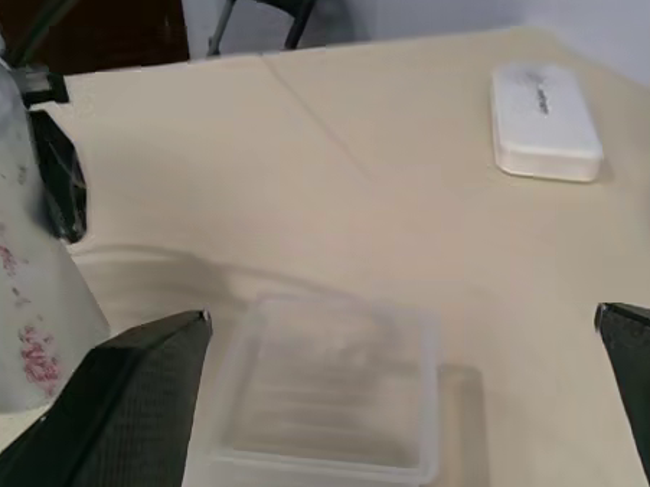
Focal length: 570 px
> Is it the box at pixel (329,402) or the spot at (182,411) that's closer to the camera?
spot at (182,411)
